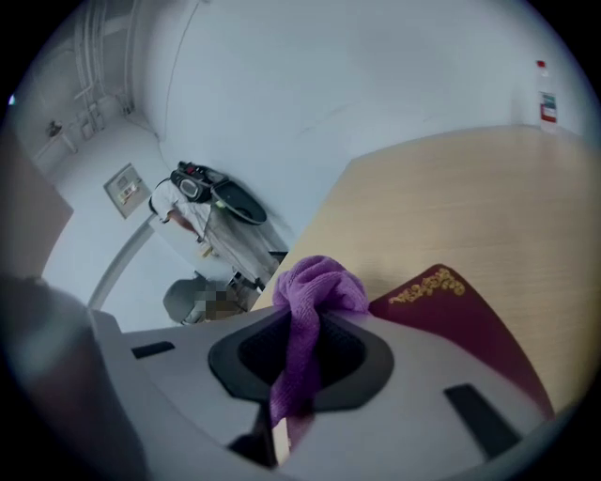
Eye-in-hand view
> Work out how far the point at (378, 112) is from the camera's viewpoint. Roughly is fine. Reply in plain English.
The point at (378, 112) sits 41 cm from the camera.
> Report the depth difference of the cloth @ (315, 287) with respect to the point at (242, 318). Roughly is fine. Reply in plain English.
The cloth @ (315, 287) is more remote from the camera than the point at (242, 318) by 2 cm.
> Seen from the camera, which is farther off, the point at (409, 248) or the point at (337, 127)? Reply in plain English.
Comparing the point at (409, 248) with the point at (337, 127), the object at greater depth is the point at (337, 127).
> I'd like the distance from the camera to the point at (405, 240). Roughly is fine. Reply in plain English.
The distance from the camera to the point at (405, 240) is 17 cm.
